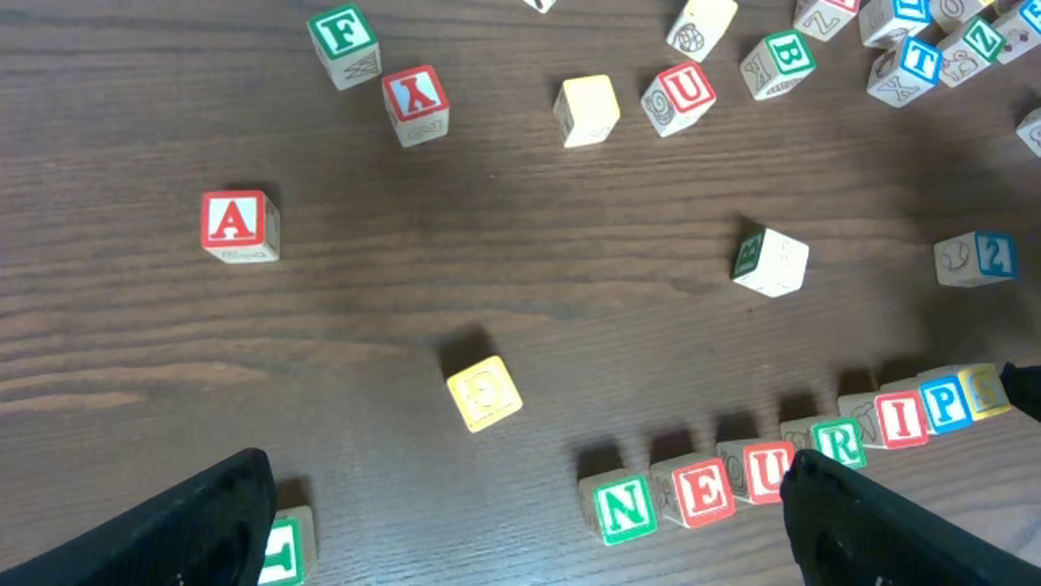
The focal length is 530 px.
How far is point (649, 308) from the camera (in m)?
0.33
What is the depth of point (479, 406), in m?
0.27
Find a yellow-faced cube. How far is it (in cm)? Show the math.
Location: (485, 396)
Edge pixels: (471, 366), (498, 420)
Span in the image = sqrt((498 - 471)^2 + (420 - 366)^2) = 60 px
Actual span ≈ 3.1 cm
Depth = focal length * actual span / span in the image = 530 * 3.1 / 60 = 27.4 cm
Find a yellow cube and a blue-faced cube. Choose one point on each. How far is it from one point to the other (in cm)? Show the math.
Yellow cube: pixel (588, 113), depth ≈ 31.3 cm
Blue-faced cube: pixel (905, 70), depth ≈ 36.1 cm
Gap across the image ≈ 23.1 cm
Depth gap = 36.1 - 31.3 = 4.8 cm
Straight-line distance = sqrt(gap across the image^2 + depth gap^2) = sqrt(23.1^2 + 4.8^2) = 23.6 cm
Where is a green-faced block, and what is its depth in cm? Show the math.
Location: (627, 518)
Edge pixels: (618, 481), (632, 540)
Span in the image = sqrt((632 - 618)^2 + (540 - 481)^2) = 61 px
Actual span ≈ 3.0 cm
Depth = focal length * actual span / span in the image = 530 * 3.0 / 61 = 26.1 cm
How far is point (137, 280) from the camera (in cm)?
28.2
